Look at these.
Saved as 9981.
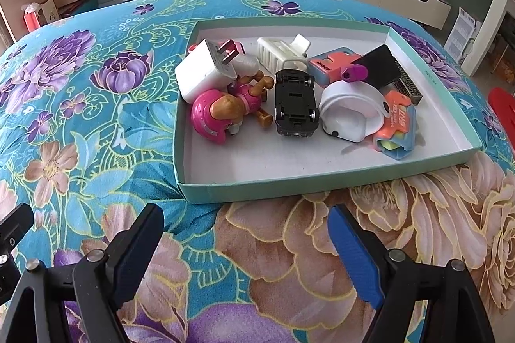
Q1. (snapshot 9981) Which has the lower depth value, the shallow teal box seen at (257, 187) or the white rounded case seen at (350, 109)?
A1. Going with the shallow teal box.

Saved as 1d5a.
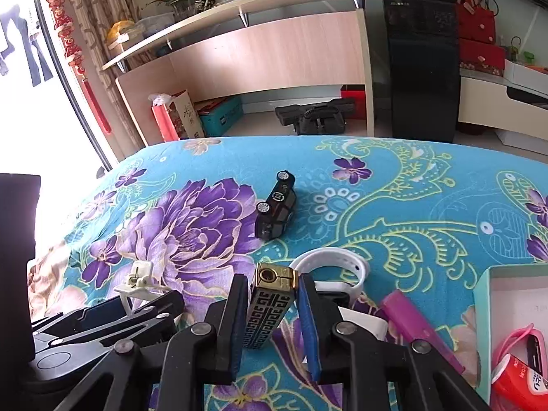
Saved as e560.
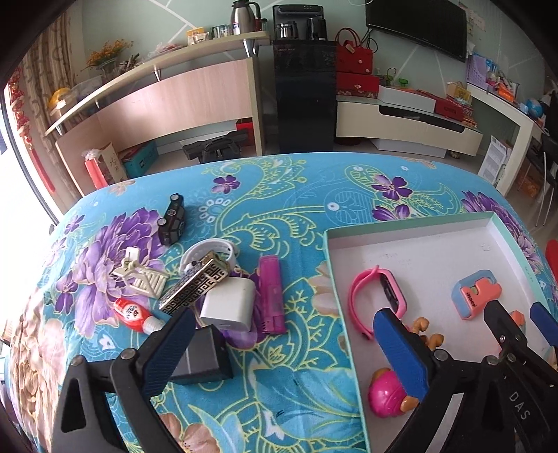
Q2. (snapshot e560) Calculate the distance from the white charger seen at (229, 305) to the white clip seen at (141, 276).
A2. Around 3.8 inches.

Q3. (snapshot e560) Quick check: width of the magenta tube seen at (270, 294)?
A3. It's about 0.8 inches across.

